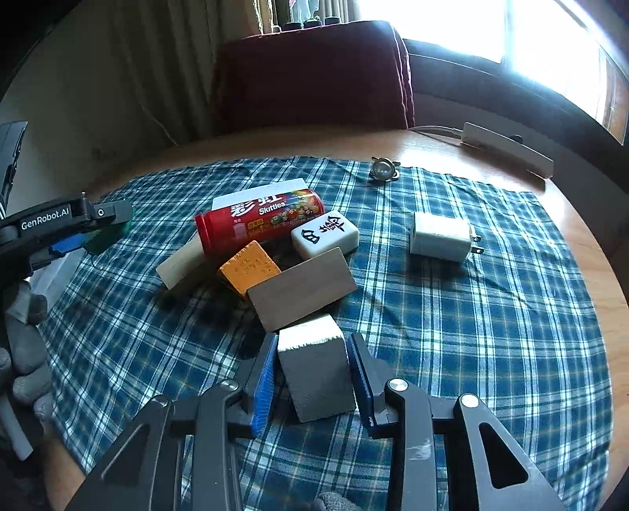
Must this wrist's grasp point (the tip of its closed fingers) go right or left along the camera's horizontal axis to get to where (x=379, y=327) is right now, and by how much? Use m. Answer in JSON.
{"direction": "right", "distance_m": 0.036}

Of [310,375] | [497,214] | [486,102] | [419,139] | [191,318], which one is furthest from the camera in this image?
[486,102]

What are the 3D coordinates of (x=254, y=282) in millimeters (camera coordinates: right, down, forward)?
(-37, 4, 142)

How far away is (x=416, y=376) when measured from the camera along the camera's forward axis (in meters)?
0.113

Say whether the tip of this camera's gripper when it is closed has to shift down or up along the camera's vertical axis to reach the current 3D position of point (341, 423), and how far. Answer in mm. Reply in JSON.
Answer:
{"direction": "down", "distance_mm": 35}

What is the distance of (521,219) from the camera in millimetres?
191

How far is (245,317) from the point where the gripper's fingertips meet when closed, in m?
0.049

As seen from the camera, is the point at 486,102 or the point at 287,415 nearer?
the point at 287,415

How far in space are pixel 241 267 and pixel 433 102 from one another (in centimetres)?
63.1

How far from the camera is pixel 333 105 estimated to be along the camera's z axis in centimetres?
38.9

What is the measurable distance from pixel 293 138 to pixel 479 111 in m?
0.505

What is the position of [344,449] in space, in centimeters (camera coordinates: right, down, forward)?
(1.4, 8.2, 9.3)

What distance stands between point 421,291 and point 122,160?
92.0 cm

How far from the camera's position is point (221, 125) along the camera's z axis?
50.7cm

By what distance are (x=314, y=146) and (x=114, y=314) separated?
0.327 metres

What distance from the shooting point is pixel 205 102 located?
0.504 metres

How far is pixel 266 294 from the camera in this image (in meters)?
0.128

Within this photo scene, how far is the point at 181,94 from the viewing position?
0.512 meters

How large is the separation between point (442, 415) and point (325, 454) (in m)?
0.061

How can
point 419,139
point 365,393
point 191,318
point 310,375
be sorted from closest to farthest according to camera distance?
point 365,393, point 310,375, point 191,318, point 419,139

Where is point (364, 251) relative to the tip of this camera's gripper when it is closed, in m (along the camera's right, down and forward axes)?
(0.034, -0.055, 0.043)

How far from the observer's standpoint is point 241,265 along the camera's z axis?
140mm

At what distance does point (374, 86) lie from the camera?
33.6 centimetres

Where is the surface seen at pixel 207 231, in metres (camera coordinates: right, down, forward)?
(-0.068, -0.028, 0.138)

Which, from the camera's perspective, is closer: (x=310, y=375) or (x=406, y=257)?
(x=310, y=375)

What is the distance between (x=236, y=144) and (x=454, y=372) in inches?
17.24

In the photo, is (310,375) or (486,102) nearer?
(310,375)
